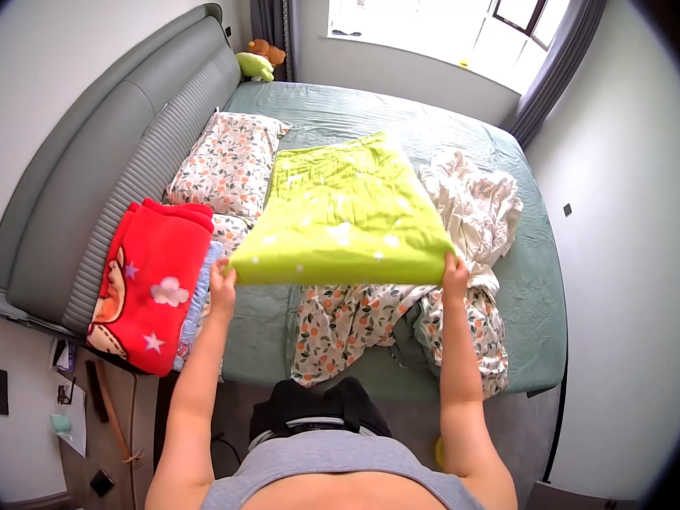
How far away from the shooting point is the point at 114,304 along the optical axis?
58.9cm

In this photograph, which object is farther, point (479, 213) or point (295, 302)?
point (479, 213)

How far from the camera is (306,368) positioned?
0.86 metres

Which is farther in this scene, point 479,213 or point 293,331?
point 479,213

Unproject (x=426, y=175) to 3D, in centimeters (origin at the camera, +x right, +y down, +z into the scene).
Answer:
(43.4, -39.0, 121.0)

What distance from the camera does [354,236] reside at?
0.58m

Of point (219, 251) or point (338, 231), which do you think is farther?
point (219, 251)

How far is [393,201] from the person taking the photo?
65.2 cm

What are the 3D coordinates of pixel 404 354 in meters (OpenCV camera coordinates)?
(0.245, 0.369, 0.910)

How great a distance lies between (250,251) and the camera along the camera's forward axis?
55.1cm

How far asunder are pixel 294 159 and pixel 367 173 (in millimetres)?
324

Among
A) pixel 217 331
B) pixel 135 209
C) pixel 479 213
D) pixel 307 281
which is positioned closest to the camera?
pixel 217 331

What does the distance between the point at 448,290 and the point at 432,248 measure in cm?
10.1

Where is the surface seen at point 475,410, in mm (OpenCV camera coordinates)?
(232, 255, 337)

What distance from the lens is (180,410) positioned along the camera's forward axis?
0.29 metres

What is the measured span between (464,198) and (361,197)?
0.70 m

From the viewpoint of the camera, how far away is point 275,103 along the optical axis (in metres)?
1.40

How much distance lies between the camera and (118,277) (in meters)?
0.62

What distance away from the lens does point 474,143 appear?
153.8 centimetres

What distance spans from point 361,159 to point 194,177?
742 millimetres

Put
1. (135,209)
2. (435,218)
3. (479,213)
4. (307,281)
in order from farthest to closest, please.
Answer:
(479,213) → (135,209) → (435,218) → (307,281)

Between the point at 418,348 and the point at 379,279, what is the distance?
0.47 m

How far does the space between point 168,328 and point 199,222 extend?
0.37 meters
